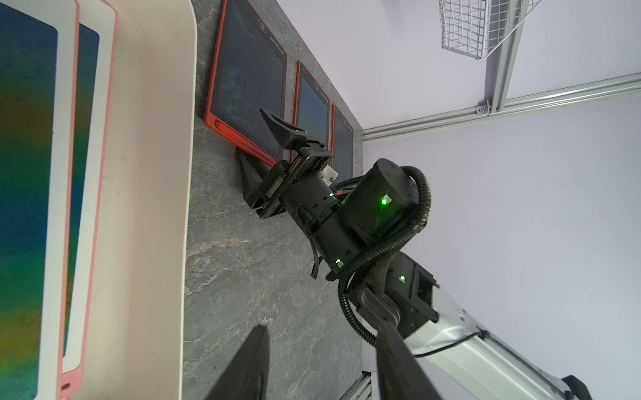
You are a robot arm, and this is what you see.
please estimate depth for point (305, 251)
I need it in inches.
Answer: 19.3 in
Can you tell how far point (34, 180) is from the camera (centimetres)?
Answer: 16.2 cm
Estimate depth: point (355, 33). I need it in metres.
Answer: 0.539 m
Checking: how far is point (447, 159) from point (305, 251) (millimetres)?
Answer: 575 mm
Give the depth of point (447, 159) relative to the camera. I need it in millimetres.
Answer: 811 mm
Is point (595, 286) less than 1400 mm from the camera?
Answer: Yes
